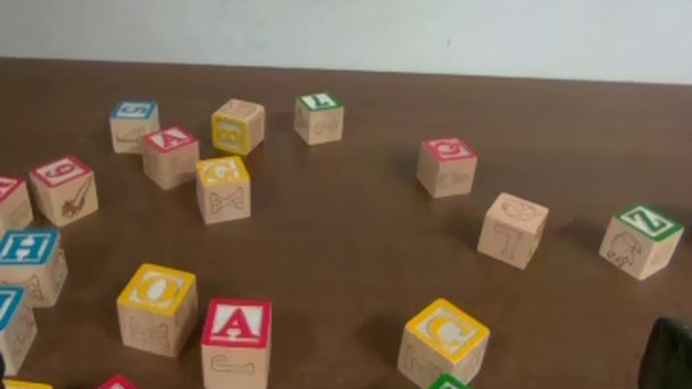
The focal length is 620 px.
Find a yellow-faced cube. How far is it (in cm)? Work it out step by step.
Position in the image: (445, 337)
Opposite edges: (417, 384), (465, 314)
Span in the image = sqrt((465 - 417)**2 + (384 - 314)**2) = 85 px
Real span ~ 4.1 cm
Distance = focal length * real span / span in the image = 620 * 4.1 / 85 = 29.9 cm
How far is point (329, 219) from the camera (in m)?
0.412
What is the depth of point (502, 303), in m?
0.350
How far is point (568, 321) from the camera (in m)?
0.339
